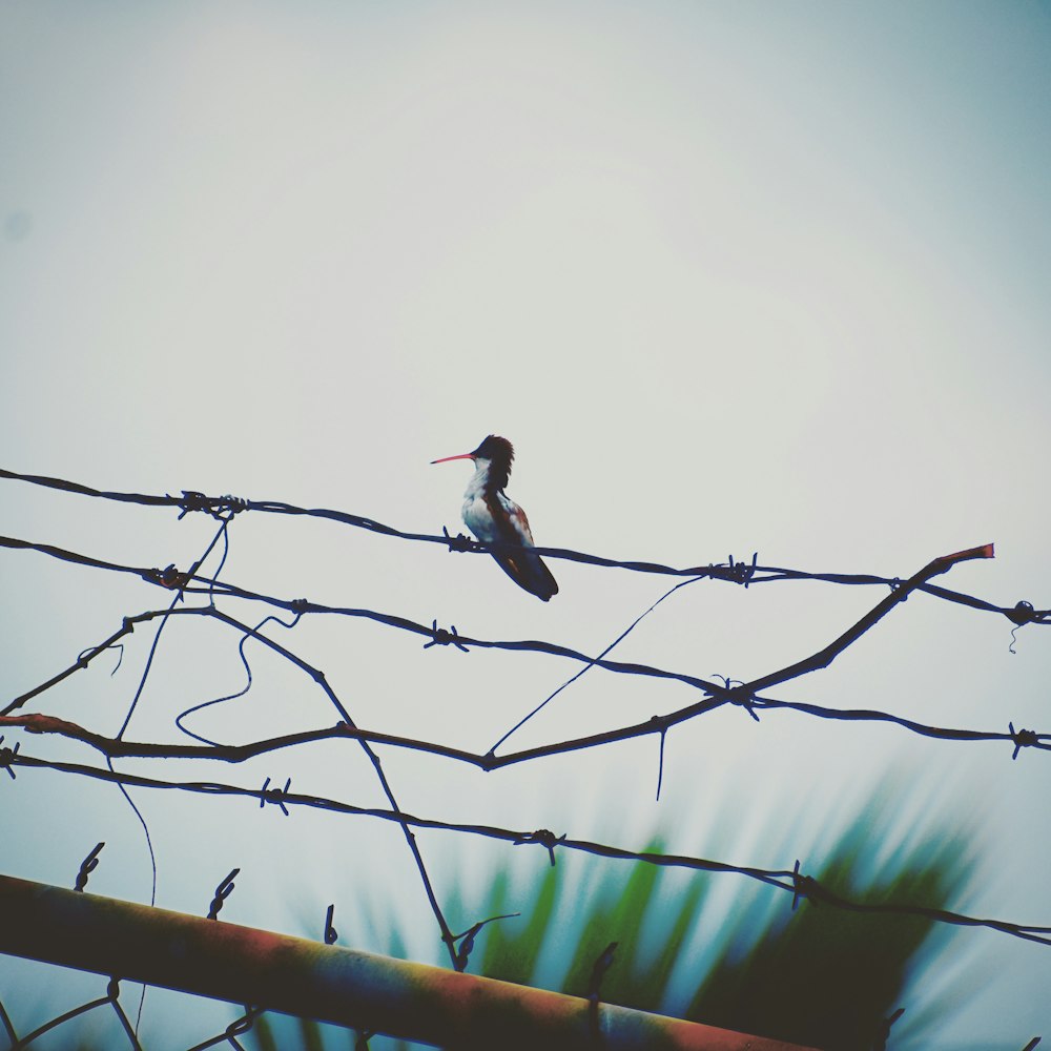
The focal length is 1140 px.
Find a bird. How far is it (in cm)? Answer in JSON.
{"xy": [502, 516], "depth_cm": 58.3}
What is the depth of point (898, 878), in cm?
32.5
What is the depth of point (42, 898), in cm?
30.0
